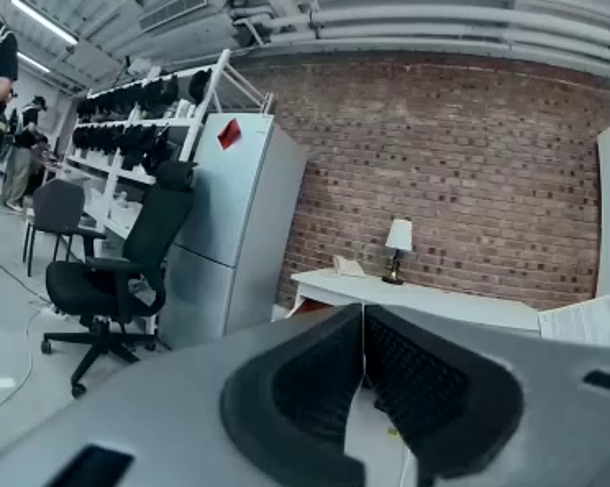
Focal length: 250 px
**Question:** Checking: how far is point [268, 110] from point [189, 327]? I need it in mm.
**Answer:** Close to 1682 millimeters.

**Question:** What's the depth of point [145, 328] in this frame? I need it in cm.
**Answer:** It's roughly 151.5 centimeters from the lens.

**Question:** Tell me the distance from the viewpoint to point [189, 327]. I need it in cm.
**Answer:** Estimated at 142.2 centimeters.

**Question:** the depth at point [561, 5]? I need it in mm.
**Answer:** Roughly 618 millimeters.

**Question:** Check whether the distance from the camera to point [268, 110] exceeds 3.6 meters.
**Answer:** no

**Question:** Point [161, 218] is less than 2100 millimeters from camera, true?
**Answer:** yes

